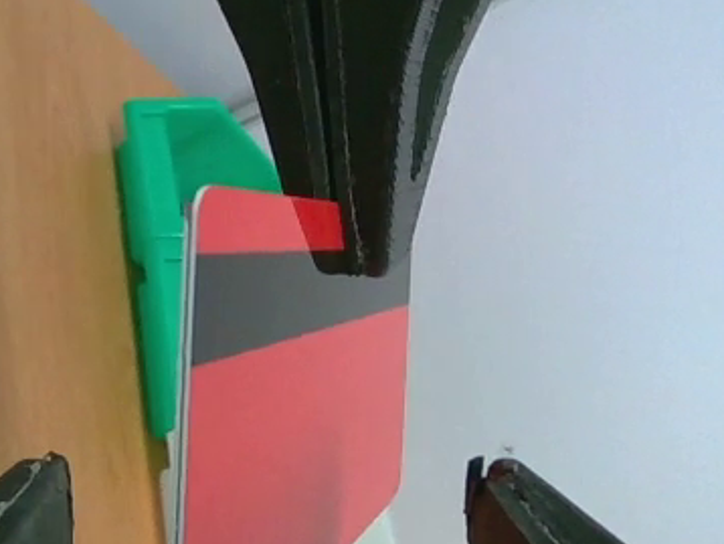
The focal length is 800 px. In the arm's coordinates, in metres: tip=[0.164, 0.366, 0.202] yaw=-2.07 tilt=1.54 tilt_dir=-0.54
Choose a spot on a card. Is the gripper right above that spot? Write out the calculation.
Card: at (294, 356)
Where the gripper would land: (268, 502)
Gap right in the picture: about -0.009 m (as if seen from straight overhead; perspective puts the point's pixel right of the landing spot)
Gap up in the picture: about 0.012 m
Picture right, in the arm's axes = (cos(yaw), sin(yaw)) = (cos(-2.07), sin(-2.07)) = (-0.479, -0.878)
Picture up, in the arm's axes = (-sin(yaw), cos(yaw)) = (0.878, -0.479)
Move = gap right * picture right + gap up * picture up = -0.009 * (-0.479, -0.878) + 0.012 * (0.878, -0.479) = (0.015, 0.002) m
New position = tip + move = (0.164, 0.366) + (0.015, 0.002) = (0.179, 0.368) m
Distance to move = sqrt(0.015^2 + 0.002^2) = 0.015 m
Lined up (within 0.02 m)? 0.015 < 0.02, so yes
